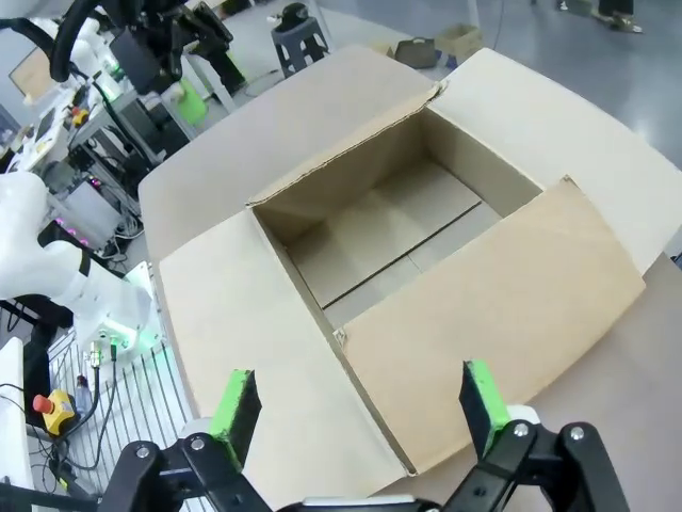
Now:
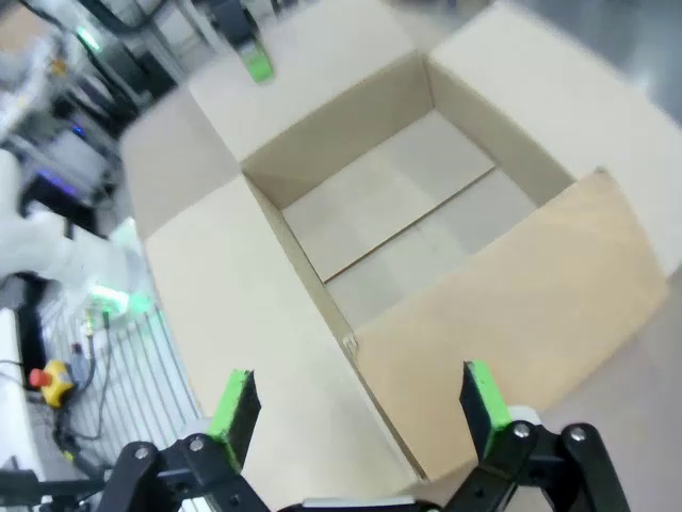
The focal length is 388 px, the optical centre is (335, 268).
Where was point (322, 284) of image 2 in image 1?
[320, 308]
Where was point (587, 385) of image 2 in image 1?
[575, 389]
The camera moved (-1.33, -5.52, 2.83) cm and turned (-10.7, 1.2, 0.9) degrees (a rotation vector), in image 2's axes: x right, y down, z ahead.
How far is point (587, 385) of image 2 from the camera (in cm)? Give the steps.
Same point in image 1: (575, 389)
Lens distortion: too large to triangulate
Estimated depth: about 28.9 cm
